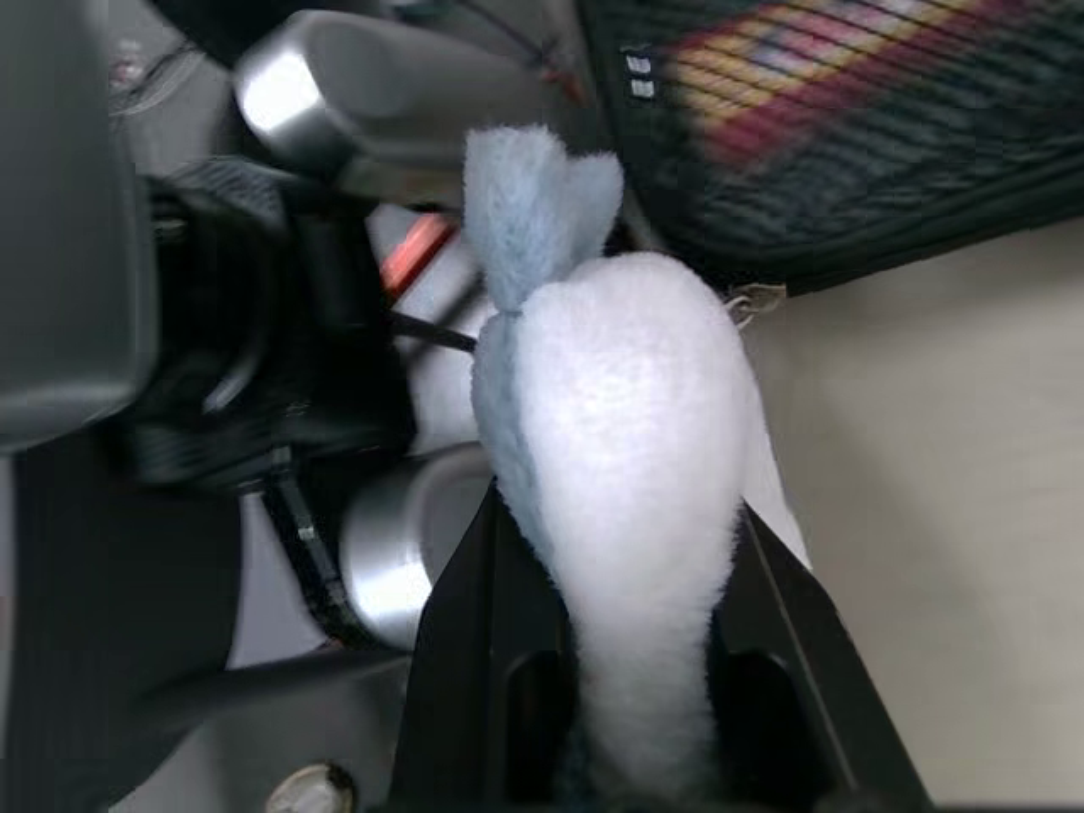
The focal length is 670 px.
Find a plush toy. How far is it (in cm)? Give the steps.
Location: (620, 458)
Edge pixels: (522, 126), (707, 673)
Size in the image = √((707 − 522)² + (673 − 126)²) = 577 px
Physical size ≈ 5.9 cm
Distance from the camera = focal length × physical size / size in the image = 670 × 5.9 / 577 = 6.9 cm
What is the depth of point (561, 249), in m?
0.067
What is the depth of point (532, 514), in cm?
6.8
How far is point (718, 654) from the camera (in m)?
0.063
